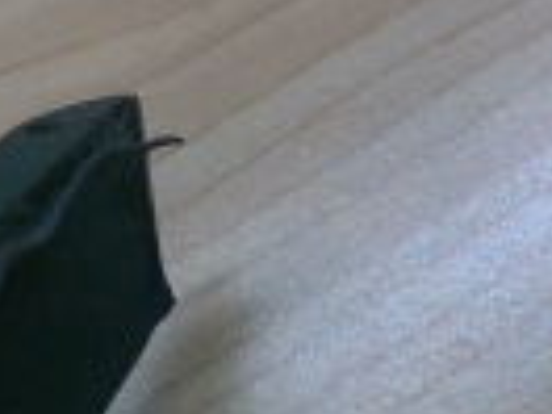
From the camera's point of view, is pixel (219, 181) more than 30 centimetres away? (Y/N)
N
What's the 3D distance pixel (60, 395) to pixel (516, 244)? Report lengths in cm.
The direct distance between pixel (60, 395) and pixel (516, 244) works out to 6.1 centimetres.
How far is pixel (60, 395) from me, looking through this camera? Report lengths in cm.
The camera sees pixel (60, 395) at a depth of 8.4 centimetres.
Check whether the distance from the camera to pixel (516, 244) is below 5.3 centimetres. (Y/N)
N
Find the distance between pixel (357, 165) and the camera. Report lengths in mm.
The depth of pixel (357, 165) is 126 millimetres.
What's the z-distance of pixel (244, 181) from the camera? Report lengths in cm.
From the viewpoint of this photo, pixel (244, 181) is 12.8 centimetres away.
